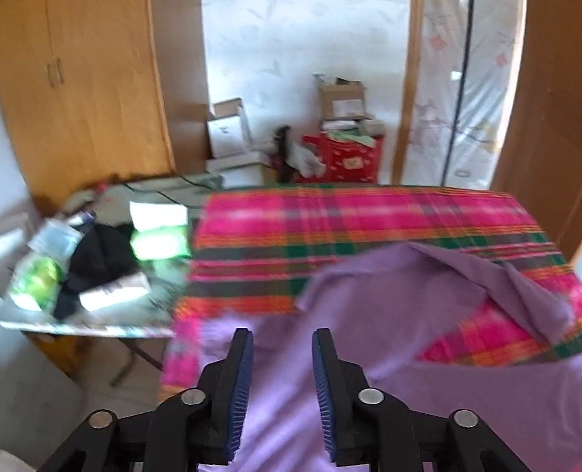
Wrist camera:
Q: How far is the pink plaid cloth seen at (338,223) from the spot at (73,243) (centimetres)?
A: 68.6 cm
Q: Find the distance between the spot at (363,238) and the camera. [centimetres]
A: 53.0 cm
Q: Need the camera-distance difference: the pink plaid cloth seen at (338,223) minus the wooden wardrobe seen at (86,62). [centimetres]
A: -19.4 cm
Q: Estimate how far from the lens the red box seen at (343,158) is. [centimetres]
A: 130.2 cm
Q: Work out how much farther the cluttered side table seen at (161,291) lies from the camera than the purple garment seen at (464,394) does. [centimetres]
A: 29.9 cm
